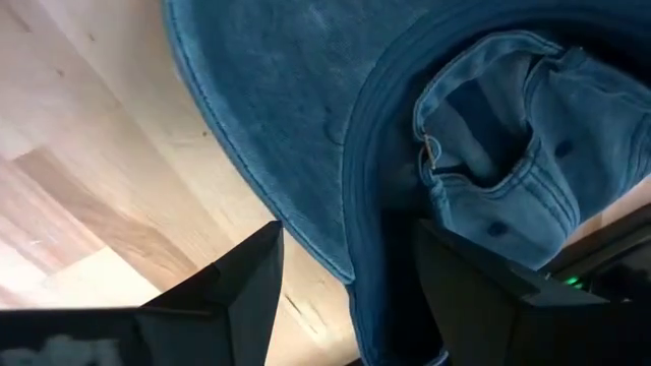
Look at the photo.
For this image, determine the depth of the blue hat @ (407, 153).
Answer:
Around 15.0cm
ok so the surface at (427, 106) and the surface at (20, 43), which one is further away from the camera in this shot
Answer:
The surface at (427, 106)
Say the depth of the surface at (164, 203).
Answer:
Around 13.7cm
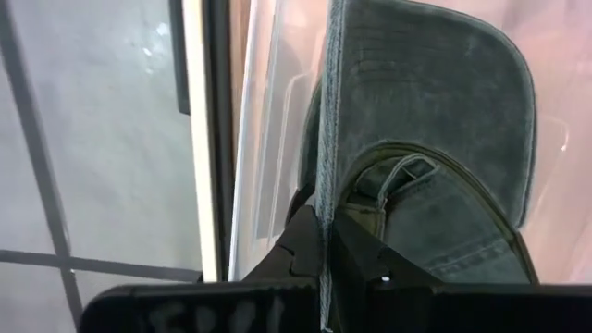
For this image, determine the depth of the hat @ (436, 139).
Answer:
Around 18.0cm
ok so the surface at (453, 17) and the surface at (326, 258), which one is further away from the camera in this shot
Answer:
The surface at (453, 17)
Say the depth of the surface at (165, 33).
Answer:
Around 108.2cm
